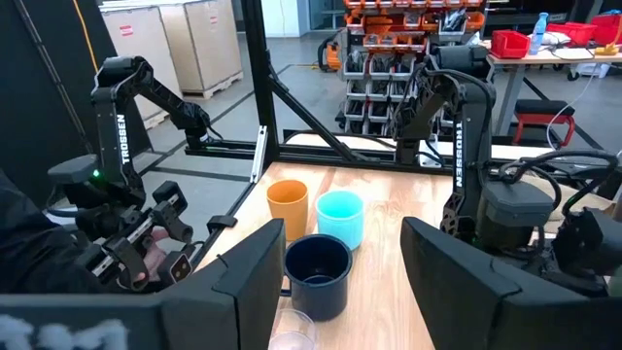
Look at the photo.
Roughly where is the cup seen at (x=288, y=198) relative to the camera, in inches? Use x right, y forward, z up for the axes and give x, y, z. (-1.8, 23.5, -1.7)
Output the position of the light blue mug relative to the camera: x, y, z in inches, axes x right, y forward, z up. (2.1, 22.7, -2.1)
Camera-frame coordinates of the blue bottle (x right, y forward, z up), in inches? (56.2, 76.1, 37.0)
